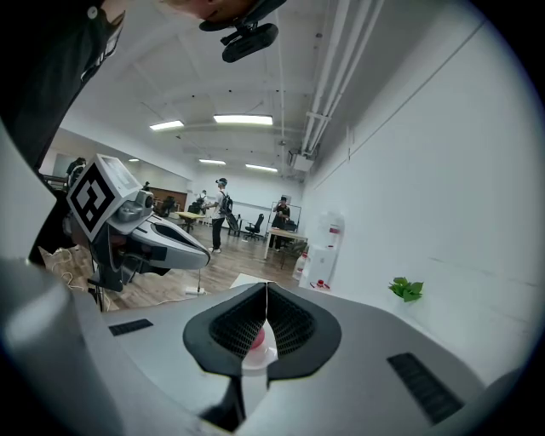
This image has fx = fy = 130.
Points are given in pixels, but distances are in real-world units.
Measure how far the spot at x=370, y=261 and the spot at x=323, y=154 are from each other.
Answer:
3.02 m.
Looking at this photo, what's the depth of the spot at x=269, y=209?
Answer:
5.17 m.
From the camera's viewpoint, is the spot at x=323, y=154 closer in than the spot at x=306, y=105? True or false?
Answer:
False.
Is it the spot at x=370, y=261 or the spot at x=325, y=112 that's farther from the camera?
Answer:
The spot at x=325, y=112.
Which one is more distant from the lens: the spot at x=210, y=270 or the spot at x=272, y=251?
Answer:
The spot at x=272, y=251.
